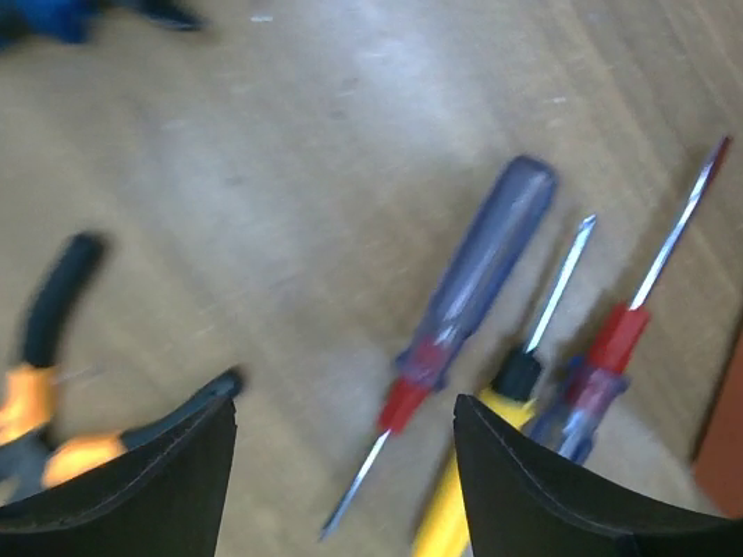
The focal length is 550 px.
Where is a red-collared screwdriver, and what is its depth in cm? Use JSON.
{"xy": [502, 229], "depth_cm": 17.0}
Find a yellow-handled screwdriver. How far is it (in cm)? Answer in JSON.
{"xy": [443, 536], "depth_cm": 20.6}
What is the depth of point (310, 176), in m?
0.190
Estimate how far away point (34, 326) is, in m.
0.209
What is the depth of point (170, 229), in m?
0.202
